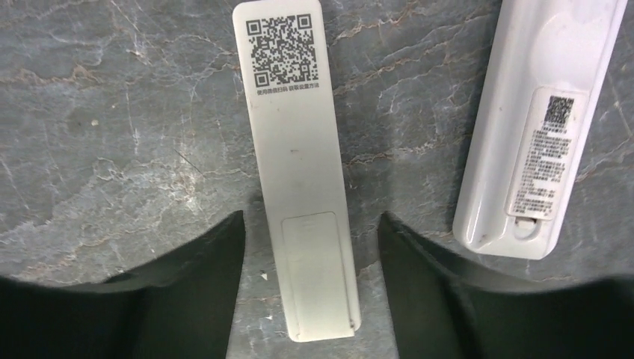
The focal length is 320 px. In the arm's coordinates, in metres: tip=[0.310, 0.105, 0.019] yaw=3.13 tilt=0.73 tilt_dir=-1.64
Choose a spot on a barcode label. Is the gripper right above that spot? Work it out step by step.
Barcode label: pixel (553, 123)
Spot straight below the gripper: (311, 216)
Gap right in the picture ≈ 0.103 m
Gap up in the picture ≈ 0.042 m
Picture right, in the arm's axes = (cos(yaw), sin(yaw)) = (cos(3.13), sin(3.13)) = (-1.000, 0.012)
Picture up, in the arm's axes = (-sin(yaw), cos(yaw)) = (-0.012, -1.000)
Move = gap right * picture right + gap up * picture up = 0.103 * (-1.000, 0.012) + 0.042 * (-0.012, -1.000) = (-0.104, -0.041) m
New position = tip + move = (0.310, 0.105) + (-0.104, -0.041) = (0.206, 0.064) m
Distance to move = sqrt((-0.104)^2 + (-0.041)^2) = 0.112 m
Lined up (within 0.02 m)? 0.112 >= 0.02, so no
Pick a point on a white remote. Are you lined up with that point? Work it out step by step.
White remote: pixel (278, 25)
Spot straight below the gripper: (311, 216)
Gap right in the picture ≈ -0.013 m
Gap up in the picture ≈ 0.080 m
Picture right, in the arm's axes = (cos(yaw), sin(yaw)) = (cos(3.13), sin(3.13)) = (-1.000, 0.012)
Picture up, in the arm's axes = (-sin(yaw), cos(yaw)) = (-0.012, -1.000)
Move = gap right * picture right + gap up * picture up = -0.013 * (-1.000, 0.012) + 0.080 * (-0.012, -1.000) = (0.012, -0.080) m
New position = tip + move = (0.310, 0.105) + (0.012, -0.080) = (0.322, 0.025) m
Distance to move = sqrt(0.012^2 + (-0.080)^2) = 0.081 m
Lined up (within 0.02 m)? 0.081 >= 0.02, so no
